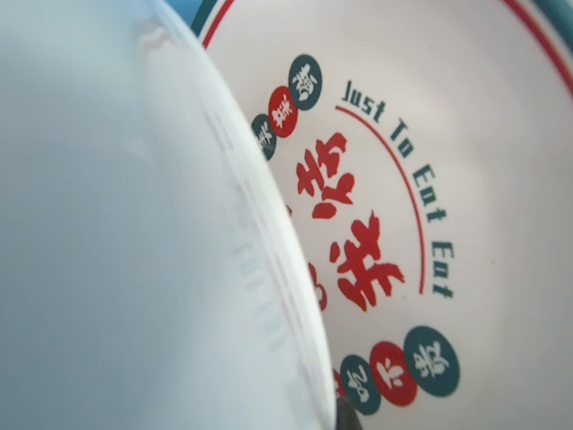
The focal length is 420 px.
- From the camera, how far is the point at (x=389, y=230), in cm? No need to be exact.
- Close to 13 centimetres.
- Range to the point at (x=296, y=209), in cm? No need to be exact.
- That's 15 centimetres.
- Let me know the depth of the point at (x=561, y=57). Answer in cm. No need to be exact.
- Depth: 7 centimetres.
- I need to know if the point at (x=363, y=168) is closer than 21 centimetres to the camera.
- yes
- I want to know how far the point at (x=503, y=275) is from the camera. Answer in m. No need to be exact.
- Roughly 0.10 metres from the viewpoint.
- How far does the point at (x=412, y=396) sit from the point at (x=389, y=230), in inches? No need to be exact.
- It comes to 2 inches.
